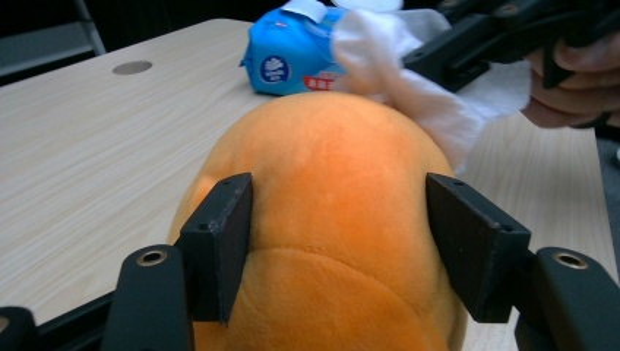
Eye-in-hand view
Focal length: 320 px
Query: Tell which is farther away: the spot at (177, 53) or the fruit at (329, 182).
Result: The spot at (177, 53)
Query: The spot at (604, 135) and the spot at (418, 85): which is further from the camera?
Result: The spot at (604, 135)
Query: What's farther from the viewpoint: the spot at (288, 94) or the spot at (490, 37)?
Result: The spot at (288, 94)
